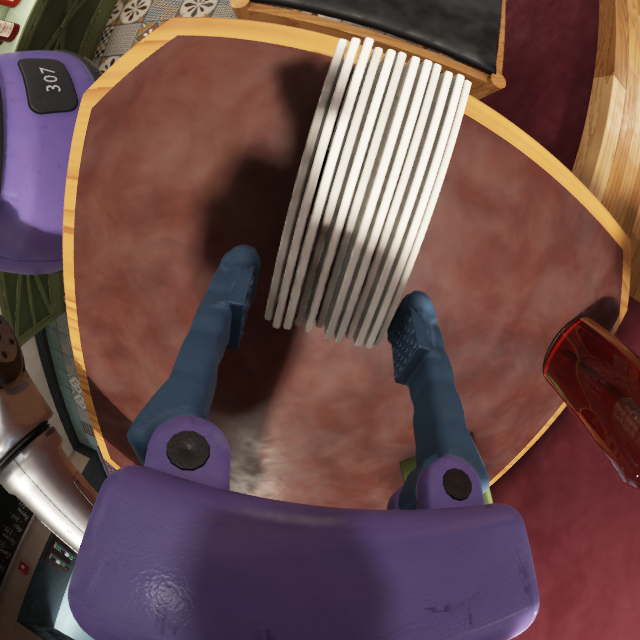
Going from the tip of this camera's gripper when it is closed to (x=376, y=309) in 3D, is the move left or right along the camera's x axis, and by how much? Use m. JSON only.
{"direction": "right", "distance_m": 0.019}

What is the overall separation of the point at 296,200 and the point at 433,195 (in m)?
0.050

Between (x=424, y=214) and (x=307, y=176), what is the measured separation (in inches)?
1.88

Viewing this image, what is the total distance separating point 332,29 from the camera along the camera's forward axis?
344mm

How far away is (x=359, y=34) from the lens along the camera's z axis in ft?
1.134

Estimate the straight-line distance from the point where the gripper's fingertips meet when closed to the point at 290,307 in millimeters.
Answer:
28

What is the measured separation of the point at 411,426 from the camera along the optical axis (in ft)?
0.883

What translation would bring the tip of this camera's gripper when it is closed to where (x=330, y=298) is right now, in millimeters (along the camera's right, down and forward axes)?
(0, 3, -19)

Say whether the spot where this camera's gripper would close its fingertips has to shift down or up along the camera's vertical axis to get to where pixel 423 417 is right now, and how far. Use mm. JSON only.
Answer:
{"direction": "down", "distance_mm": 44}

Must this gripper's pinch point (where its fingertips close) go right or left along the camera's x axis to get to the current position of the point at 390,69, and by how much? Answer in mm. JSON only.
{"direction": "right", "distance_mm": 21}

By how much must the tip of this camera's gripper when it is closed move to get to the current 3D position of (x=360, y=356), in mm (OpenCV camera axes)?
(28, 40, 93)

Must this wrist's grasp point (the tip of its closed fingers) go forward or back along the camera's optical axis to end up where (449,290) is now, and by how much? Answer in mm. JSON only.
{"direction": "forward", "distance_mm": 67}

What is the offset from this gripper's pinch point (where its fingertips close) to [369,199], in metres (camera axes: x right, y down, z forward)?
(0.013, -0.031, -0.041)

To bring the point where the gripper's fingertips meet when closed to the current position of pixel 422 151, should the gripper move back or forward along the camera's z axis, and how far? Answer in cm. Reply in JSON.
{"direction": "back", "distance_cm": 4.9}

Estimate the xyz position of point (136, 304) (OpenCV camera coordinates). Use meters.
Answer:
(-0.150, -0.013, 0.206)

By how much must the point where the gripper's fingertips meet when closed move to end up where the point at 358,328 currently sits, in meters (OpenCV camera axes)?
(0.012, 0.015, -0.013)

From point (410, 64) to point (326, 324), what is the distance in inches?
4.30

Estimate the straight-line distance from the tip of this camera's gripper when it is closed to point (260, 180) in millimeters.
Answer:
93

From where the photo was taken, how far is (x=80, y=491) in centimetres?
15.7

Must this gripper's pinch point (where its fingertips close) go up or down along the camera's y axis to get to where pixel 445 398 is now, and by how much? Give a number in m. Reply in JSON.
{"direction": "down", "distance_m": 0.037}
